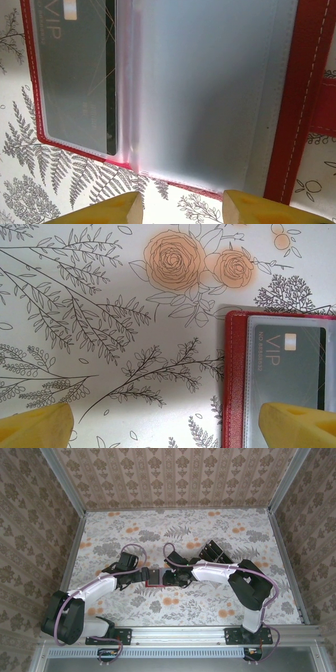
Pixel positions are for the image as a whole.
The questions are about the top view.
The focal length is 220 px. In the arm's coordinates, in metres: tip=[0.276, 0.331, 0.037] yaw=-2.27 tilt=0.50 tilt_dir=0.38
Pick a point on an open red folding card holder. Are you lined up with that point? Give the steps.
Open red folding card holder: at (292, 94)
Spot straight below the gripper: (198, 181)
Gap right in the image ≈ 0.038 m
Gap up in the image ≈ 0.043 m
Image right, in the arm's axes = (cos(yaw), sin(yaw)) = (cos(-2.27), sin(-2.27)) = (-0.644, -0.765)
Image up, in the arm's axes = (-sin(yaw), cos(yaw)) = (0.765, -0.644)
Move = gap right · image right + gap up · image up = 0.038 · (-0.644, -0.765) + 0.043 · (0.765, -0.644) = (0.008, -0.057) m
New position = tip + move = (0.276, 0.331) + (0.008, -0.057) = (0.284, 0.274) m
Length of the move = √(0.008² + (-0.057)²) = 0.058 m
Lined up (within 0.02 m)? 0.058 ≥ 0.02, so no
